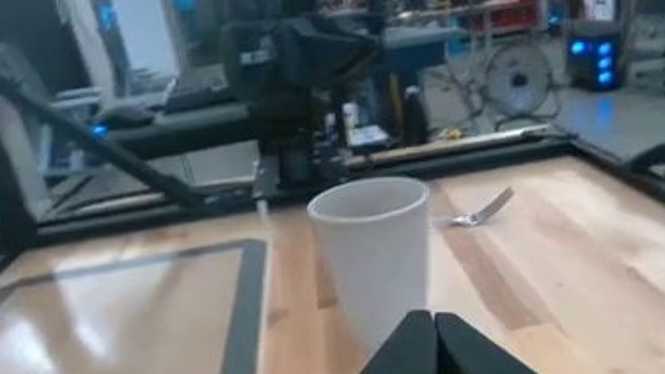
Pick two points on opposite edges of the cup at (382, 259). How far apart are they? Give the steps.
Physical size ≈ 6.8 cm
Endpoints: (331, 276), (428, 245)
Size in the image = √((428 − 331)² + (276 − 245)²) = 102 px
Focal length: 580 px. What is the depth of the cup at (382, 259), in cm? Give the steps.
Distance from the camera = focal length × physical size ÷ size in the image = 580 × 6.8 ÷ 102 = 38.7 cm
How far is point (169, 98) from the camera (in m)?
1.183
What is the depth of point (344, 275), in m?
0.389
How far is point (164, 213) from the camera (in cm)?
73.7
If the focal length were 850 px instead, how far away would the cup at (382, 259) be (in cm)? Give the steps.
Distance from the camera = focal length × physical size ÷ size in the image = 850 × 6.8 ÷ 102 = 56.7 cm
